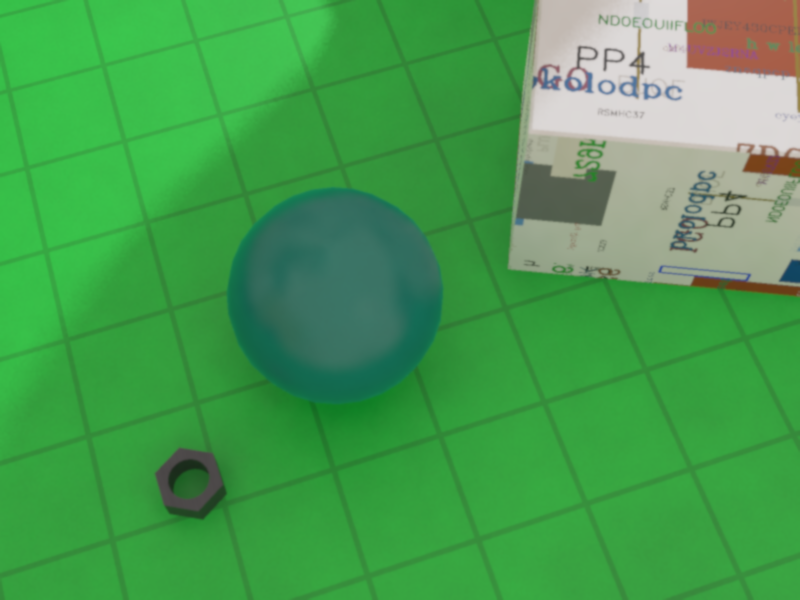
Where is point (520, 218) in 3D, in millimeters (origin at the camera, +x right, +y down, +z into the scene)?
(32, -22, 326)

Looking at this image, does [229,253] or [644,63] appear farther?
[229,253]

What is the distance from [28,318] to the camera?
0.348 m

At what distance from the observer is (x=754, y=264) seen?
33.4 cm

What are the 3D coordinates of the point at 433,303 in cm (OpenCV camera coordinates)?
(0.8, 0.1, 30.7)

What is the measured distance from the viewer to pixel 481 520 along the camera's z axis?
321mm

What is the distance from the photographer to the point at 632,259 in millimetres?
340

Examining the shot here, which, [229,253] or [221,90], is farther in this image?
[221,90]

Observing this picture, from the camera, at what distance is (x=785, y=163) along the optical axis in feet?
0.950

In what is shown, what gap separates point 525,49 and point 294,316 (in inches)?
5.68

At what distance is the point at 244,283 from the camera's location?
301 mm

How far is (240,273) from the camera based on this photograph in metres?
0.303

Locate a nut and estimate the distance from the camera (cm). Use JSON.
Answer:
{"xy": [182, 465], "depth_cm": 32.3}

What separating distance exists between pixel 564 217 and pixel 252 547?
0.120 m

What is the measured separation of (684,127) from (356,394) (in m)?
0.104

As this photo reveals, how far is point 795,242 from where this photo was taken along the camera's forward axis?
0.322 m

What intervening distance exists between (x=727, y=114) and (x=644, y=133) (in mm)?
21

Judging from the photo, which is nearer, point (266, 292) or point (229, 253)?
point (266, 292)
